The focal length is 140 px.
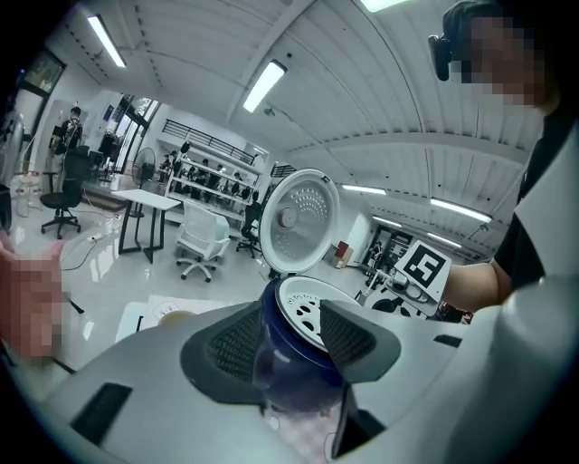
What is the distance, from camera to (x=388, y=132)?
1509 millimetres

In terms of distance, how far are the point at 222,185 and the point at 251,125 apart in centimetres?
168.6

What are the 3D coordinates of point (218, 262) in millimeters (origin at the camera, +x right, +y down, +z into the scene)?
(-1139, 454, 2065)

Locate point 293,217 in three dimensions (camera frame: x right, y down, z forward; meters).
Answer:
(0.011, -0.039, 0.303)

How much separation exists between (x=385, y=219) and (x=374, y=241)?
972 mm

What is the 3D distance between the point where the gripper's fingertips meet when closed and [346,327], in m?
0.050

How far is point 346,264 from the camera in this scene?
508.1cm

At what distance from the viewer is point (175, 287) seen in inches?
46.24

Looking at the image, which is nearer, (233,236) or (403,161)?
(403,161)

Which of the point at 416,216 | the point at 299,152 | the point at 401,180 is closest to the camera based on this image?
the point at 401,180

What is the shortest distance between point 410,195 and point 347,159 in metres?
1.898

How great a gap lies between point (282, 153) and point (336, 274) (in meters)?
3.971

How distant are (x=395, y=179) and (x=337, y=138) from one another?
1.698 m

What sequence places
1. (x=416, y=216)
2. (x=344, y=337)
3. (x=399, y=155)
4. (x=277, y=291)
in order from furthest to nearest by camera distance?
1. (x=416, y=216)
2. (x=399, y=155)
3. (x=277, y=291)
4. (x=344, y=337)

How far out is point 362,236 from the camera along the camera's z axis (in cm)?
493.4

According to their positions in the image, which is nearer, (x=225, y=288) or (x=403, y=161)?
(x=225, y=288)

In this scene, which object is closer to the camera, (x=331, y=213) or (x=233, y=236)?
(x=331, y=213)

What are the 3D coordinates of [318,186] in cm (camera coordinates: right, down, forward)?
(7.6, -12.1, 33.0)

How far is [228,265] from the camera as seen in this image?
213.6 centimetres

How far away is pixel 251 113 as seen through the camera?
233.8 cm

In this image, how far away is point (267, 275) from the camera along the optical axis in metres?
2.393

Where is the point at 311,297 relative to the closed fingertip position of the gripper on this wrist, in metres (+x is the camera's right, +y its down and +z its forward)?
(0.051, 0.109, 0.222)

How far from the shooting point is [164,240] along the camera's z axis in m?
1.793

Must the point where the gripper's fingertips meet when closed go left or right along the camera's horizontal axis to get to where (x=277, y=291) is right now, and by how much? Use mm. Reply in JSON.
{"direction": "left", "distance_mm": 30}

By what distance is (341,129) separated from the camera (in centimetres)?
196.5

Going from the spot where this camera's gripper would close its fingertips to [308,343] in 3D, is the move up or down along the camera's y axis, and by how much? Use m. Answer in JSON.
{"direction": "down", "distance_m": 0.095}

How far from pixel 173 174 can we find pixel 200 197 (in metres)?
1.269
